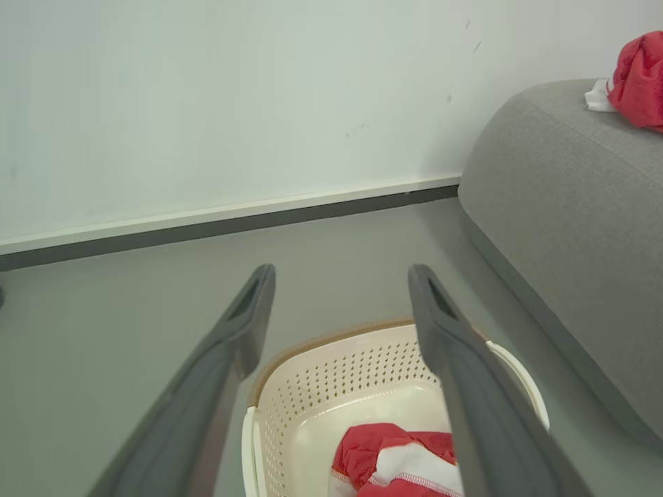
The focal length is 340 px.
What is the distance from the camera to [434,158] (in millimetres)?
737

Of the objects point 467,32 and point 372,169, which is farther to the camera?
point 372,169

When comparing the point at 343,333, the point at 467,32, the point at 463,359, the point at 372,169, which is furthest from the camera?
the point at 372,169

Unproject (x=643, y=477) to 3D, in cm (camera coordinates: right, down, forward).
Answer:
(44.1, 32.4, 41.7)

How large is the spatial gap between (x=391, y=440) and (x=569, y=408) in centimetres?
32.4

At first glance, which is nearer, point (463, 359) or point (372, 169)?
point (463, 359)

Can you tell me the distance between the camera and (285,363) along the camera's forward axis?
381 mm

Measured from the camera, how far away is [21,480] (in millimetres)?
391

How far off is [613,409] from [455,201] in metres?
0.527

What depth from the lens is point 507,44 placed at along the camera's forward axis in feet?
1.998

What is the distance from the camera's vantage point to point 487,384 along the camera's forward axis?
70 millimetres

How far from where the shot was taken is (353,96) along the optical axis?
596mm

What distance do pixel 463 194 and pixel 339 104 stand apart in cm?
28.5

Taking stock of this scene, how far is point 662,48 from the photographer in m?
0.388

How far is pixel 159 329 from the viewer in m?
0.551

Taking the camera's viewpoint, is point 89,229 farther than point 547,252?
Yes

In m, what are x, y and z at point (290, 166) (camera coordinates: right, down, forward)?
(-0.076, -0.159, 0.650)

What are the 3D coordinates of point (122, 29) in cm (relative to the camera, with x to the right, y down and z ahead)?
(-27.6, -29.1, 44.4)

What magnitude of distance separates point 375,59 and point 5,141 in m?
0.582

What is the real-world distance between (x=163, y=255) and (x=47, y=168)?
0.227m

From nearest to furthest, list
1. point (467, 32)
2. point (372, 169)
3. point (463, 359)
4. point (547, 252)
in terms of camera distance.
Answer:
1. point (463, 359)
2. point (547, 252)
3. point (467, 32)
4. point (372, 169)

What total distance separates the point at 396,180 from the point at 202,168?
40.0cm

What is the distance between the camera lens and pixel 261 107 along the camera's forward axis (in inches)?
22.19
